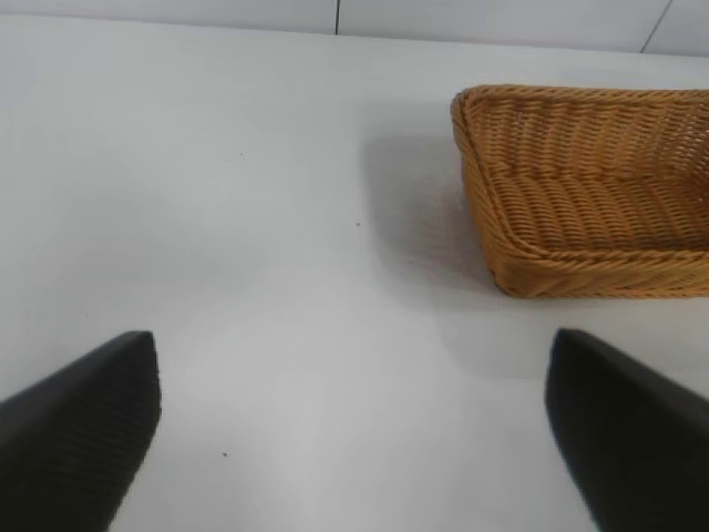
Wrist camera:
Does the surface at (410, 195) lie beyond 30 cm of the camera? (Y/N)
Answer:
Y.
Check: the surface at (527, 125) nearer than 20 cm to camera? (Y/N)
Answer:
N.
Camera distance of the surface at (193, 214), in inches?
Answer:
Roughly 18.9 in.
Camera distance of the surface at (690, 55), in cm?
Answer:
Its depth is about 73.8 cm.
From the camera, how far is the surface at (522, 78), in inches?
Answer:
Close to 26.2 in.
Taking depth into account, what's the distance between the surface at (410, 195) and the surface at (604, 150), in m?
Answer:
Close to 0.184 m.
